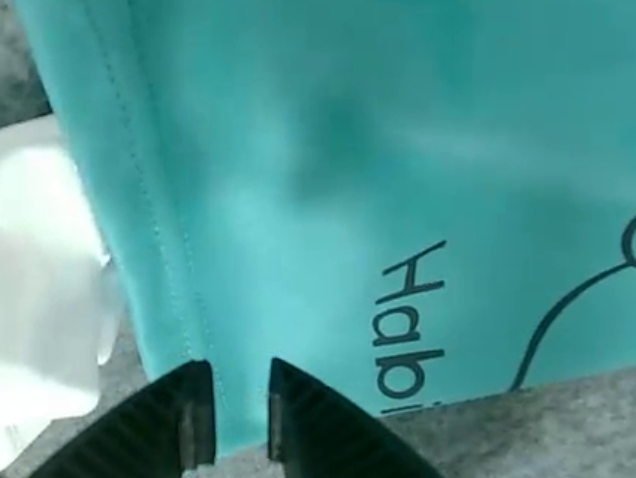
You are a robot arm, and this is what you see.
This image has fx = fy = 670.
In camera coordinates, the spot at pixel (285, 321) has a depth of 17cm.
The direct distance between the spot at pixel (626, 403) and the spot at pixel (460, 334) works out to 7cm.
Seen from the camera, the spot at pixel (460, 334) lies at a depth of 19cm.
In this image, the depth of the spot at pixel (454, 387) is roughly 20cm.
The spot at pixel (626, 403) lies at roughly 22cm from the camera.
